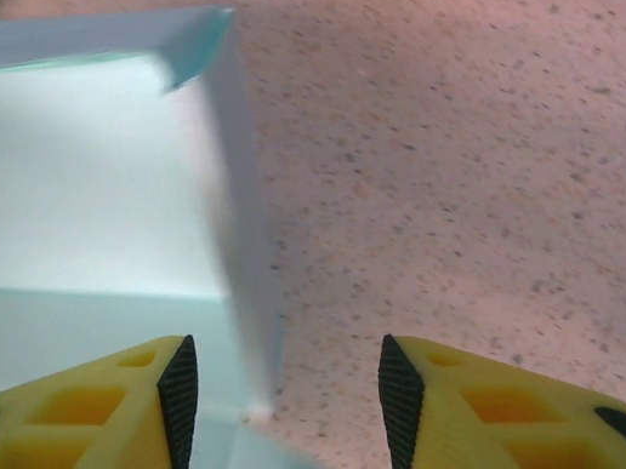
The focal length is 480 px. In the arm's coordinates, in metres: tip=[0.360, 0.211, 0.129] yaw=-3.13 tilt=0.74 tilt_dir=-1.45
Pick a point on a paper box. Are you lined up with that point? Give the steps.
Paper box: at (77, 209)
Spot straight below the gripper: (316, 335)
Gap right in the image ≈ -0.076 m
Gap up in the image ≈ 0.044 m
Image right, in the arm's axes = (cos(yaw), sin(yaw)) = (cos(-3.13), sin(-3.13)) = (-1.000, -0.012)
Image up, in the arm's axes = (-sin(yaw), cos(yaw)) = (0.012, -1.000)
Move = gap right × image right + gap up × image up = -0.076 × (-1.000, -0.012) + 0.044 × (0.012, -1.000) = (0.077, -0.043) m
New position = tip + move = (0.360, 0.211) + (0.077, -0.043) = (0.437, 0.168) m
Length of the move = √(0.077² + (-0.043)²) = 0.088 m
Lined up (within 0.02 m)? 0.088 ≥ 0.02, so no
